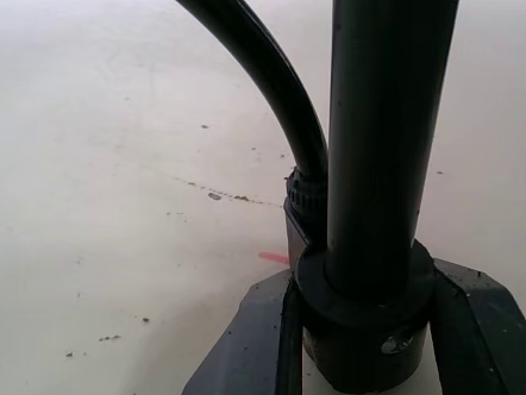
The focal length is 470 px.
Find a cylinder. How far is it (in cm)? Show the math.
Position in the image: (393, 143)
Edges: (329, 122), (434, 125)
Span in pixels = √((434 − 329)² + (125 − 122)²) = 105 px
Real span ≈ 1.5 cm
Distance = focal length × real span ÷ span in pixels = 470 × 1.5 ÷ 105 = 6.7 cm
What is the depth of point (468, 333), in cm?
7.1
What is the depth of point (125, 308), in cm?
11.0
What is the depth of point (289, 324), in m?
0.076
